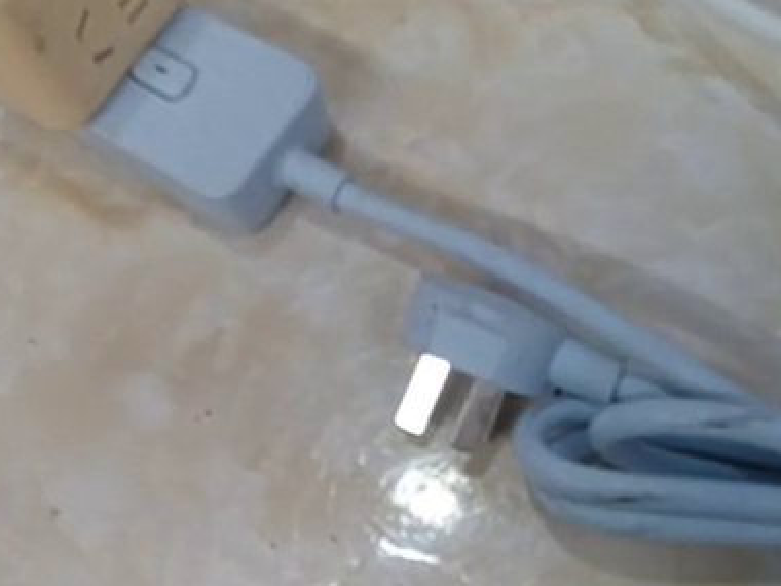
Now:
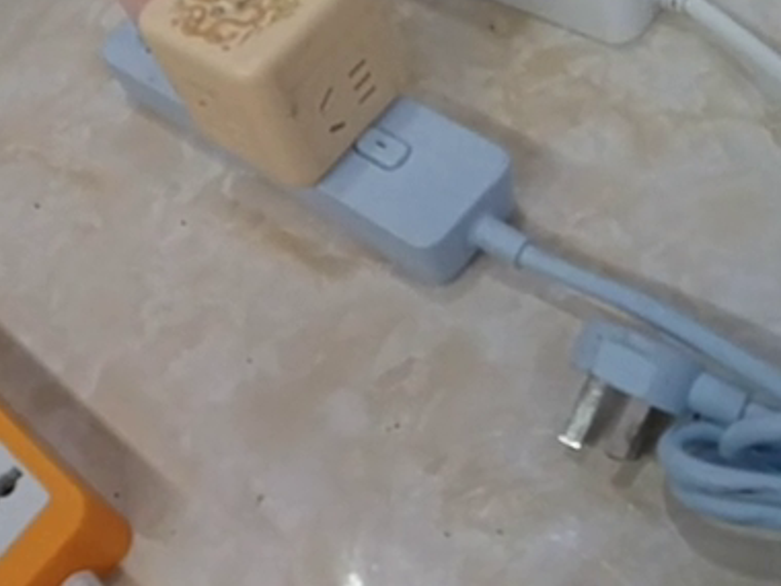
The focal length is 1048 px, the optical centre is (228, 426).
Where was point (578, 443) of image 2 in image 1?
[420, 429]
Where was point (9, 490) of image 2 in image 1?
out of view
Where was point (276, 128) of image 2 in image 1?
[22, 69]
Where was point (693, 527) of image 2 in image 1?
[563, 521]
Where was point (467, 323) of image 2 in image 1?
[282, 280]
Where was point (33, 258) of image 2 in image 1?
out of view
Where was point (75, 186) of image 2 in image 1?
out of view
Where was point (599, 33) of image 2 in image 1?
out of view
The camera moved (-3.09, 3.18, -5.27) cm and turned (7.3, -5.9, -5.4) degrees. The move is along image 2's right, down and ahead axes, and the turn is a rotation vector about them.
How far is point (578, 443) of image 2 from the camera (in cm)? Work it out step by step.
Match in image 1: (420, 429)
Lens distortion: too large to triangulate
Depth ≈ 29.2 cm
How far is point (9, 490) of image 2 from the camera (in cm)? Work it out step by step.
Match in image 1: out of view, so can't triangulate
Depth ≈ 32.2 cm
